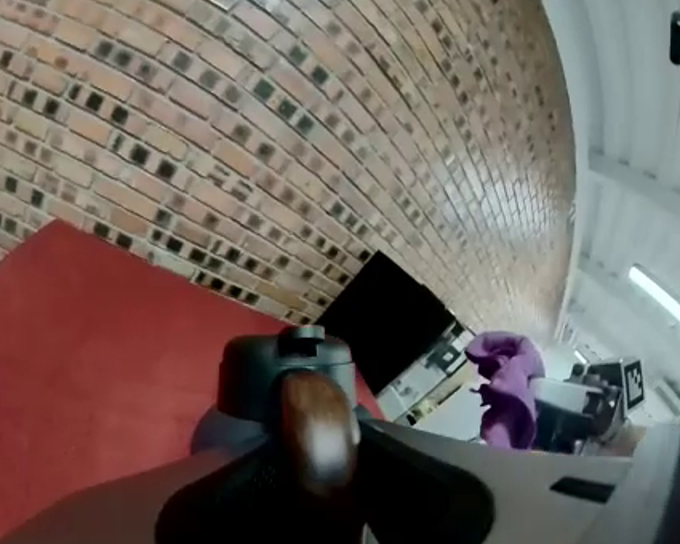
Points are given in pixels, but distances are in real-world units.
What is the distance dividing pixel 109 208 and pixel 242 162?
382 mm

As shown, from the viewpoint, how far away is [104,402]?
0.161m

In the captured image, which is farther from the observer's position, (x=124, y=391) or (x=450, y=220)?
(x=450, y=220)

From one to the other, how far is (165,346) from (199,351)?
54 millimetres

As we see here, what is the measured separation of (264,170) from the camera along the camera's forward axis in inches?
24.41

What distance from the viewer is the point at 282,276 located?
0.815m

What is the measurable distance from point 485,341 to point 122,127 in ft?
2.748

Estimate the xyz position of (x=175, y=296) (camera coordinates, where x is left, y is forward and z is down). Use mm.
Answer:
(297, 377, 41)

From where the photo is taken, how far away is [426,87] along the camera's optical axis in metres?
0.667

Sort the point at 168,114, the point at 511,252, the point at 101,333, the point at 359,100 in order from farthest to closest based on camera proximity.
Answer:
the point at 511,252
the point at 359,100
the point at 168,114
the point at 101,333

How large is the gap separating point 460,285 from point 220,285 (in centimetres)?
125.2

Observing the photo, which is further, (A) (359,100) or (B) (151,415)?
(A) (359,100)

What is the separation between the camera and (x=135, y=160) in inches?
17.88

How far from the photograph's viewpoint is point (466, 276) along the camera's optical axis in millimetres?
1323

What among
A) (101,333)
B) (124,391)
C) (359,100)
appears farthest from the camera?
(359,100)

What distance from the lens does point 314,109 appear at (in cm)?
58.7

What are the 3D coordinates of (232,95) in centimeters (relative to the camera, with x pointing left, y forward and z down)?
(24.9, 48.8, -43.8)

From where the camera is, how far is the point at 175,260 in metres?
0.625

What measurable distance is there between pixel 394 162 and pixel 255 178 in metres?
0.448

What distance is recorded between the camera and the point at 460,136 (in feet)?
2.676

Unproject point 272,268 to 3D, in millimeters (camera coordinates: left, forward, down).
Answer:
(223, 784, -15)

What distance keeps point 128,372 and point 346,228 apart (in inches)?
28.51

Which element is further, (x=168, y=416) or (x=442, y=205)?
(x=442, y=205)
